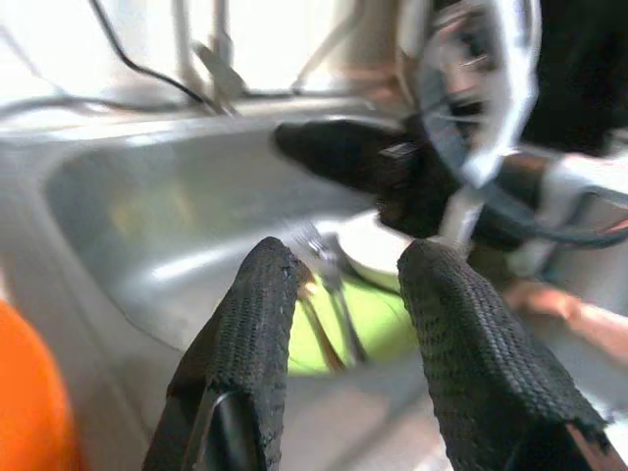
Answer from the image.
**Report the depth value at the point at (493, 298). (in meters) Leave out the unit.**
0.069

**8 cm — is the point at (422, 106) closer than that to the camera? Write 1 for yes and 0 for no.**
0

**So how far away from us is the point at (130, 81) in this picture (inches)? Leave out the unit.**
18.8

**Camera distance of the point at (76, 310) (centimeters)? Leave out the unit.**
18.8

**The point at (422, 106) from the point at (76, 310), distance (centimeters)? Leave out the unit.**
18.4

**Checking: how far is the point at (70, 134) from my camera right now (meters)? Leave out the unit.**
0.379

